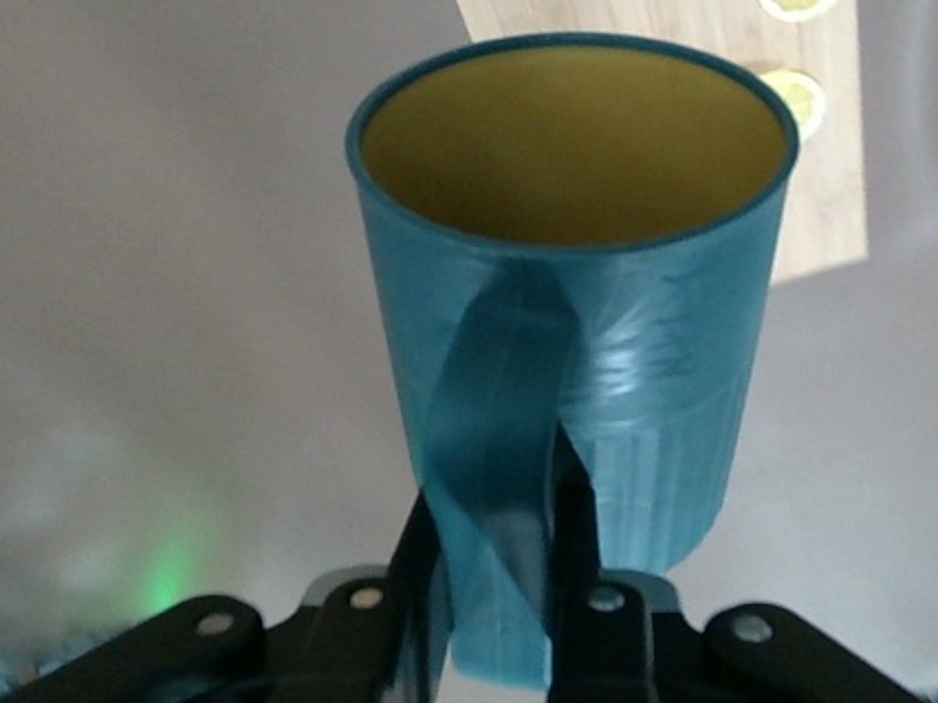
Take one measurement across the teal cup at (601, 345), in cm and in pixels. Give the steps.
True span ~ 6.8 cm
Opposite edges: (398, 388), (760, 313)
Apparent span = sqrt((760 - 398)**2 + (388 - 313)**2) = 370 px
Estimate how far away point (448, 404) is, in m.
0.121
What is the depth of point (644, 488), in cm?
15.9
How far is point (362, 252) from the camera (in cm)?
64.4
